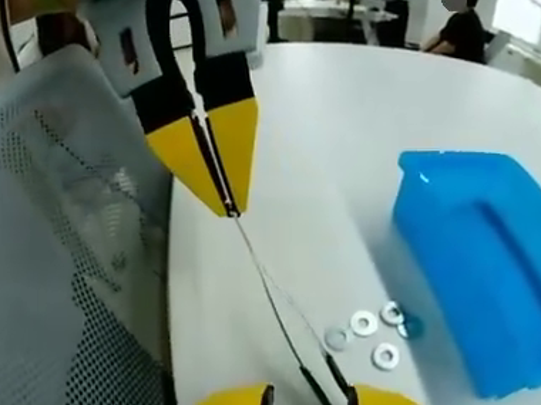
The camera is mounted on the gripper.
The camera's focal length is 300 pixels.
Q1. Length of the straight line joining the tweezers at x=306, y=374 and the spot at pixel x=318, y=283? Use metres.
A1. ~0.059 metres

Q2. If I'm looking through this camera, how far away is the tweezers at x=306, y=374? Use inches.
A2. Approximately 5.4 inches.

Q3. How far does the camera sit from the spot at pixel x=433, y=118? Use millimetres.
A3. It's roughly 359 millimetres from the lens.

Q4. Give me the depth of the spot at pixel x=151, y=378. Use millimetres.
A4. The spot at pixel x=151, y=378 sits about 159 millimetres away.

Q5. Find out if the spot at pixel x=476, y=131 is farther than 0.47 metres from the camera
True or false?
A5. false

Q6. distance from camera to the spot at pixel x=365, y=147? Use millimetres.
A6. Somewhere near 297 millimetres.

